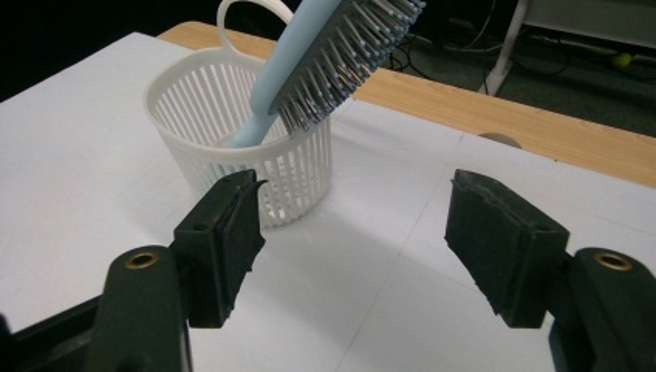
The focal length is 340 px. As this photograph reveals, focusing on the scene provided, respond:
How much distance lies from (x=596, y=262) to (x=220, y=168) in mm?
185

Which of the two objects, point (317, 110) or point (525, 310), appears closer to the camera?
point (525, 310)

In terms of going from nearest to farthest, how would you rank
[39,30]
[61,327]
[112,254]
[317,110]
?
[61,327] → [317,110] → [112,254] → [39,30]

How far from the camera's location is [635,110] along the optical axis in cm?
134.6

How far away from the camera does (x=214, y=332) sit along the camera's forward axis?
21.6 cm

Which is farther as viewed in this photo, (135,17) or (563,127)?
(135,17)

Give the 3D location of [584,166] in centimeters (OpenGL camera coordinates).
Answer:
(24.1, 1.9, -31.1)

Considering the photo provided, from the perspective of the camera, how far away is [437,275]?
231 mm

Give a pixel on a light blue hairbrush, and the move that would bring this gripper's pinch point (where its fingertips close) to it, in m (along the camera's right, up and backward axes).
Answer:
[325, 53], offset (-0.009, 0.069, -0.041)

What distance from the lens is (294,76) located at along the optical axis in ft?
0.53

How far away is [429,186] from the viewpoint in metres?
0.28

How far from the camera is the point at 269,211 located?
0.806ft

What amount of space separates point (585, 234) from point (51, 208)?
436 millimetres

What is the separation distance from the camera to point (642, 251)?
0.23 m

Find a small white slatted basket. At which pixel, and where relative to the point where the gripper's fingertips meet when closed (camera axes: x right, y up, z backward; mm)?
[232, 117], offset (-95, 72, -196)

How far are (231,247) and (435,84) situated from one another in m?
0.39

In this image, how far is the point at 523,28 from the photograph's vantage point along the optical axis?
1693 millimetres

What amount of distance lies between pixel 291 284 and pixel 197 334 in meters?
0.07

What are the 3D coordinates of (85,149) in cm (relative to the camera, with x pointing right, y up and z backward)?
(-24.8, 3.8, -34.4)
